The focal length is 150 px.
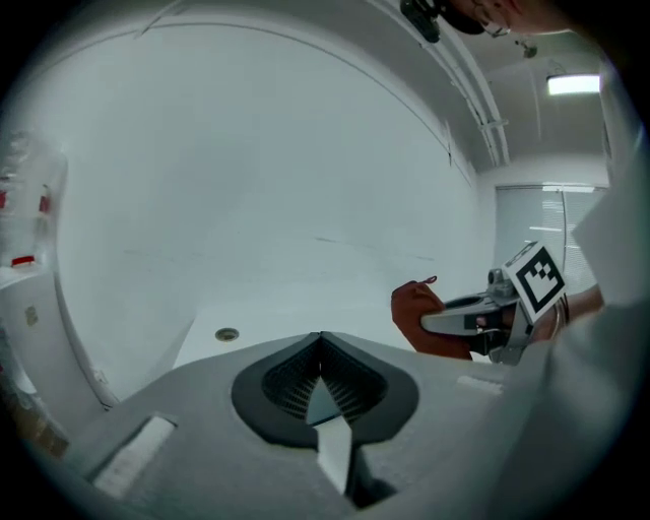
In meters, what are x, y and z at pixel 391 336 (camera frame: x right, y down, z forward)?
(0.244, 0.288, 0.495)

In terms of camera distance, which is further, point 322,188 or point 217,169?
point 322,188

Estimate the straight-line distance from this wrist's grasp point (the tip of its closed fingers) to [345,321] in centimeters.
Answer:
51.4

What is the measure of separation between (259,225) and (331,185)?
327 mm

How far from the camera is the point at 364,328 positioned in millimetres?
537

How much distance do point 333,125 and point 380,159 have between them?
0.974 ft

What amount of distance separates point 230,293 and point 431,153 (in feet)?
5.235

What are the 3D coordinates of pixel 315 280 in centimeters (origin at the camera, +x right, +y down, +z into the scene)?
(-3.5, 9.1, 60.0)

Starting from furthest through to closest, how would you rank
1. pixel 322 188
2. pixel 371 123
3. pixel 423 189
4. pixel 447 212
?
pixel 447 212, pixel 423 189, pixel 371 123, pixel 322 188

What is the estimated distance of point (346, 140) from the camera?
59.8 cm

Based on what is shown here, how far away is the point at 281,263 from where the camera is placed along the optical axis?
0.533 m

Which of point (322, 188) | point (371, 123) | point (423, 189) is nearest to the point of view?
point (322, 188)

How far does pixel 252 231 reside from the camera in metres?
0.476

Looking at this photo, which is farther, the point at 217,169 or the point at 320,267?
the point at 320,267

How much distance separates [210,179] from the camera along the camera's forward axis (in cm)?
39.3

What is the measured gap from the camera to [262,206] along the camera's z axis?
482 mm

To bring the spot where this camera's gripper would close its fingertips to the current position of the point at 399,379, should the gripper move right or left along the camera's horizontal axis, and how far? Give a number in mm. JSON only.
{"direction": "right", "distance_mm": 24}

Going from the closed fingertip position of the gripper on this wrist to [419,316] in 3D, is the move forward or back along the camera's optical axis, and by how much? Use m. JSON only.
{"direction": "forward", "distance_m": 0.077}

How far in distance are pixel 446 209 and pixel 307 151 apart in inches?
50.26

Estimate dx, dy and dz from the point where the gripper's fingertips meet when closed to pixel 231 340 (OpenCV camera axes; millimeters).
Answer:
(-257, 169, 234)

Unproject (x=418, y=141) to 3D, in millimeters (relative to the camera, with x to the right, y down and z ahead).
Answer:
(698, -858, 863)

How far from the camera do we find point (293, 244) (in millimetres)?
544

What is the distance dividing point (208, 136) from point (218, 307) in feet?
1.919

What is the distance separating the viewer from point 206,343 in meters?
0.302

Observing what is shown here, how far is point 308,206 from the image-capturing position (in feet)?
1.819

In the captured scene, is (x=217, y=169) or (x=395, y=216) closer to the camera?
(x=217, y=169)

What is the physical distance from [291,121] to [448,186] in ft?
4.717
